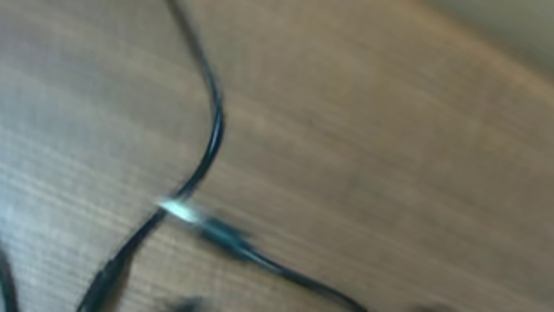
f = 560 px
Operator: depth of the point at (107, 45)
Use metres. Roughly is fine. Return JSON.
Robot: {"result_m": 0.21}
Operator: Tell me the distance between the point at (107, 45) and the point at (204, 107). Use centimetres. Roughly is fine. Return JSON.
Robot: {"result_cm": 4}
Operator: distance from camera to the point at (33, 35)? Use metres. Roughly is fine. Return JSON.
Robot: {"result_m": 0.21}
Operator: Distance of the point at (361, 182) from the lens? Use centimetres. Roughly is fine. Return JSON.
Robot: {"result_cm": 22}
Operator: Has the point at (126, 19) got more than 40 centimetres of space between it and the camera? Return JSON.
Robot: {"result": false}
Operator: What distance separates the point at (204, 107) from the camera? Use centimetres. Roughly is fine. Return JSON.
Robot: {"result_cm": 21}
